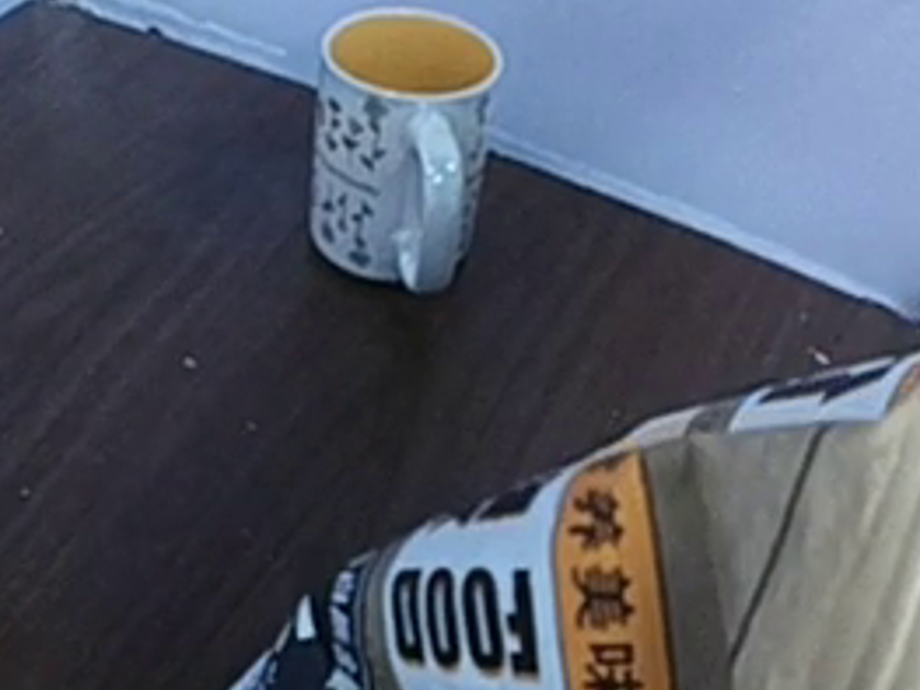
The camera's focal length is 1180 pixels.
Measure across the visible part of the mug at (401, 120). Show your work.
Actual size ≈ 14.1 cm
Opposite edges: (375, 282), (419, 13)
Apparent size = sqrt((419 - 375)^2 + (282 - 13)^2) = 273 px
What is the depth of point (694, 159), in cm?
72.4
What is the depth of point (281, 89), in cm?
71.9
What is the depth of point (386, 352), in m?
0.58
